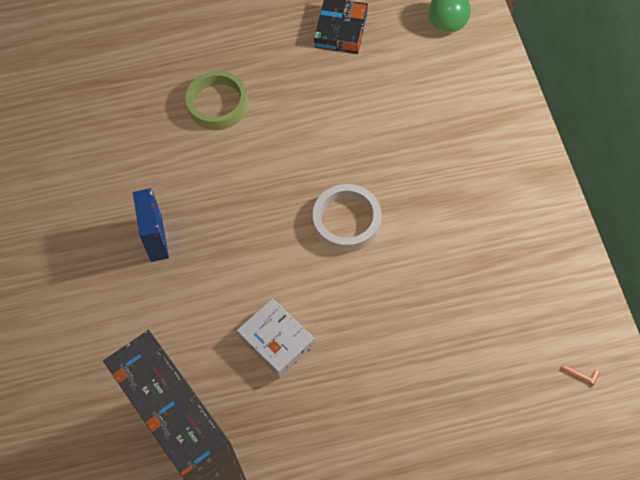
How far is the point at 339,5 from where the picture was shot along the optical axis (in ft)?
5.12

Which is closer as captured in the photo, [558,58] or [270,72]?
[270,72]

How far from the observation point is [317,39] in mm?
1536

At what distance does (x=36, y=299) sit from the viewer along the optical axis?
137.8 centimetres

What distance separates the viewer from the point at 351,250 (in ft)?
4.57

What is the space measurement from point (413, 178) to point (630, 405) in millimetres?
440

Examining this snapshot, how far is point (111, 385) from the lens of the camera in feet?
4.33

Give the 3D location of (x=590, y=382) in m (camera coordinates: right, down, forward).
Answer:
(0.358, 0.188, 1.297)

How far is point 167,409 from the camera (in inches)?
43.01

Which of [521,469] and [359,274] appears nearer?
[521,469]

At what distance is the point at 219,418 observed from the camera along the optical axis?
1295 mm

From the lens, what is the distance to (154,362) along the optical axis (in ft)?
3.67

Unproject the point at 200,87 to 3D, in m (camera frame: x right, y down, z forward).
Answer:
(-0.185, -0.236, 1.519)

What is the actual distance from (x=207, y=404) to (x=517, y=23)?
1.29 metres

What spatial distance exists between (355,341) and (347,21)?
0.53m

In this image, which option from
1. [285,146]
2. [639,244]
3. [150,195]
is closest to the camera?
[150,195]

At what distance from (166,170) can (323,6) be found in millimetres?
368
